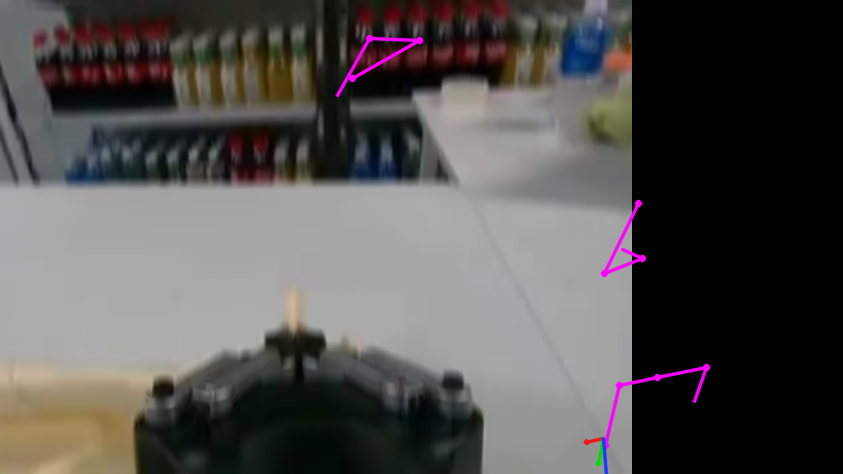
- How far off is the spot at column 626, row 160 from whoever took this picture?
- 69.4cm
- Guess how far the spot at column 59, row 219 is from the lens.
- 55.8cm
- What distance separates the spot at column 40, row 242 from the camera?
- 50.5cm
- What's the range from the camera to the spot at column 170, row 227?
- 53.1cm
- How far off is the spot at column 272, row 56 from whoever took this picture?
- 129.3cm
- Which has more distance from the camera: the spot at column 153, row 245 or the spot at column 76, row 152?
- the spot at column 76, row 152
